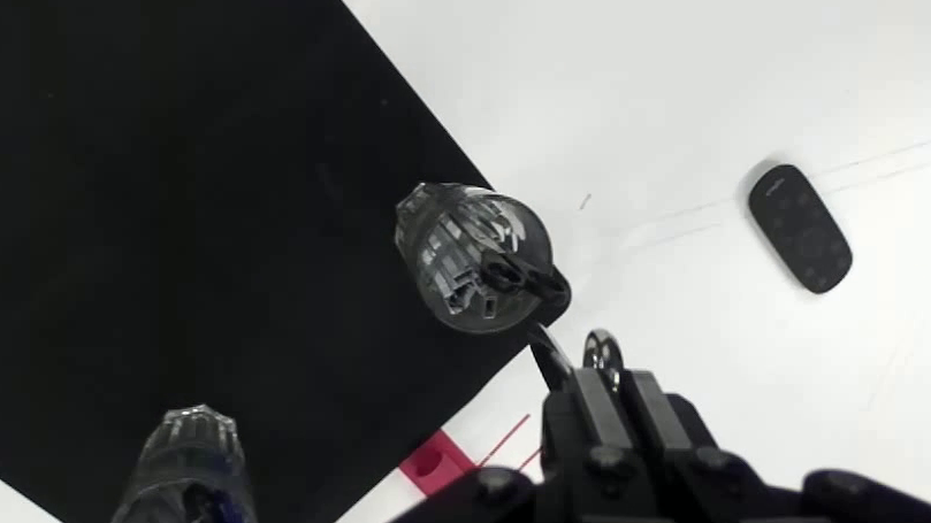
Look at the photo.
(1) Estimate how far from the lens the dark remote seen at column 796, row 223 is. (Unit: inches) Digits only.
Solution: 25.3
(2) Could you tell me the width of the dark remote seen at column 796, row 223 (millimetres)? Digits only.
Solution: 49
